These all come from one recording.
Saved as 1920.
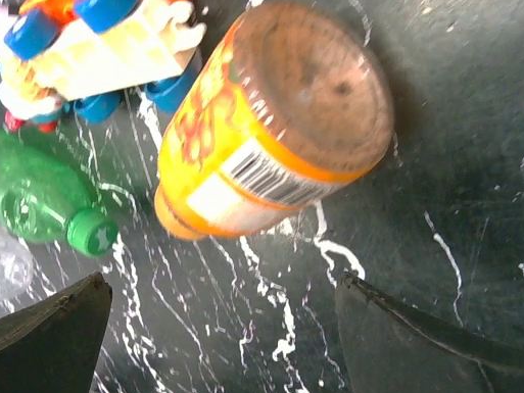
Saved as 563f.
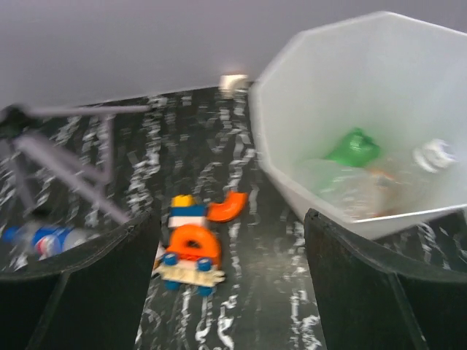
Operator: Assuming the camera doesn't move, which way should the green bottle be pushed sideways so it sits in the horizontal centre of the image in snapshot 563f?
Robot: left
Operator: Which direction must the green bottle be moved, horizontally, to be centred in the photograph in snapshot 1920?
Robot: right
